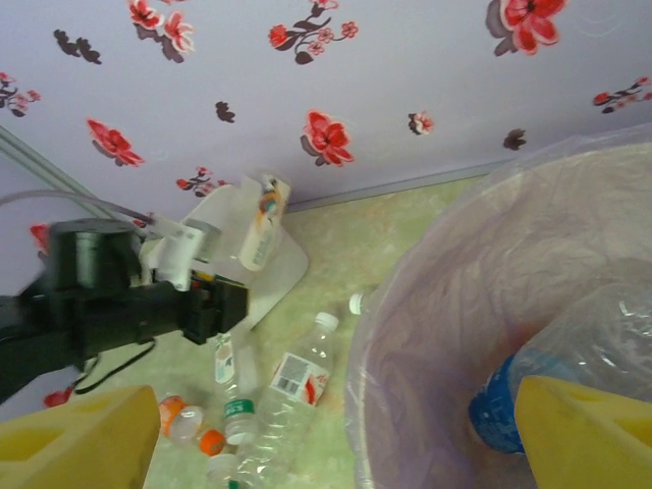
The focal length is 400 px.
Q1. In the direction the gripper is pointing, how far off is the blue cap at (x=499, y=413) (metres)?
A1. Estimated 0.127m.

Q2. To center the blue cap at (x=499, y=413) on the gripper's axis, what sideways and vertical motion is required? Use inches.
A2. Move the gripper 4.5in to the right and 5.7in down.

